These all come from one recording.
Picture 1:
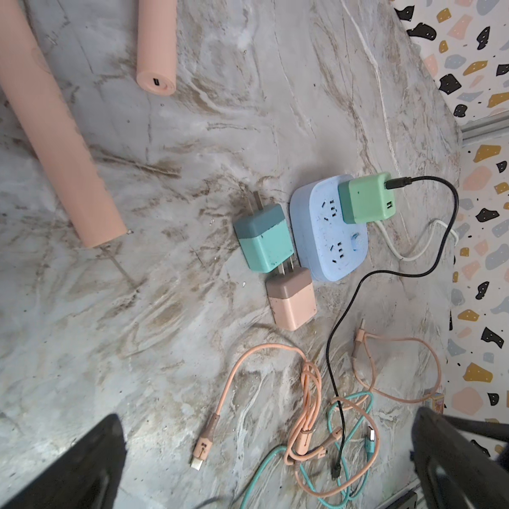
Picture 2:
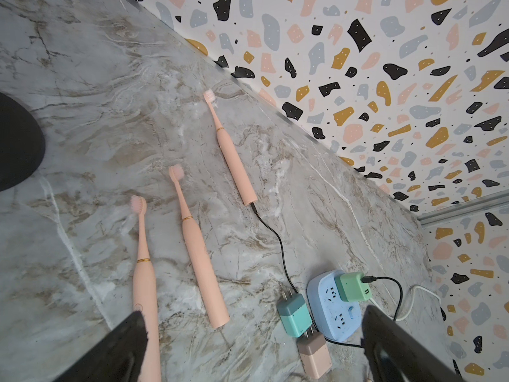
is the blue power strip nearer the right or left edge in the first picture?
right
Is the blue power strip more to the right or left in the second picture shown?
right
